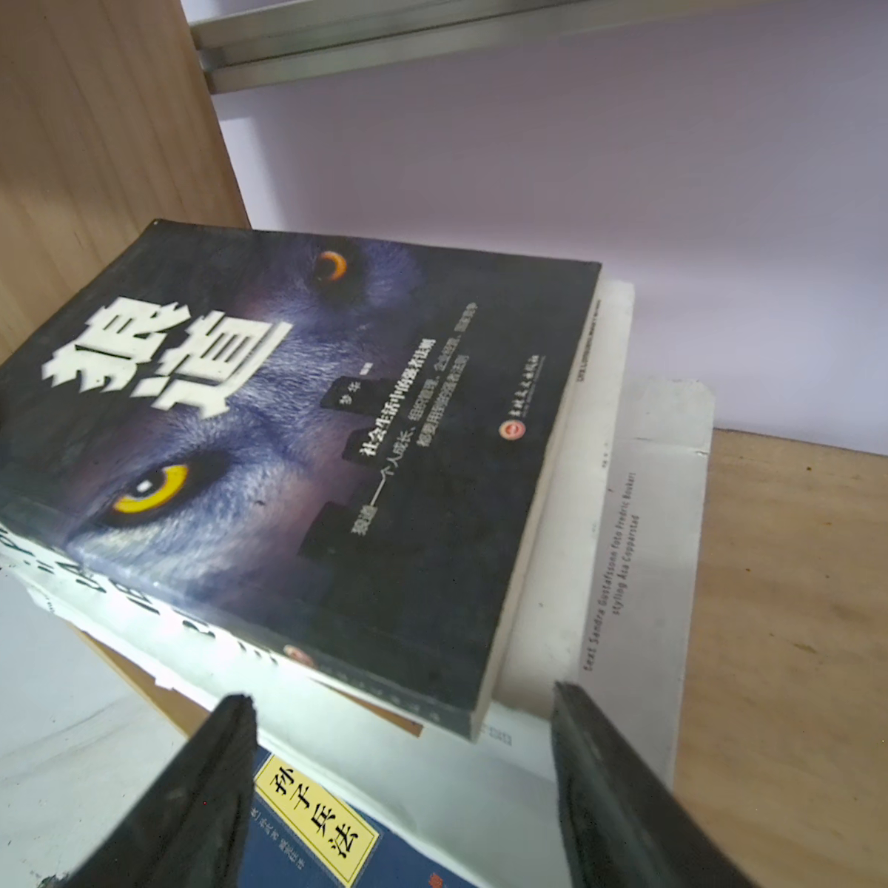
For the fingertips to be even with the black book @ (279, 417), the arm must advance 0.07 m.
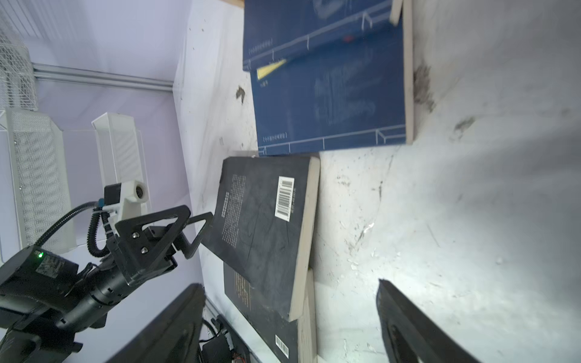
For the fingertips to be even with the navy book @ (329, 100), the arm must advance 0.11 m.
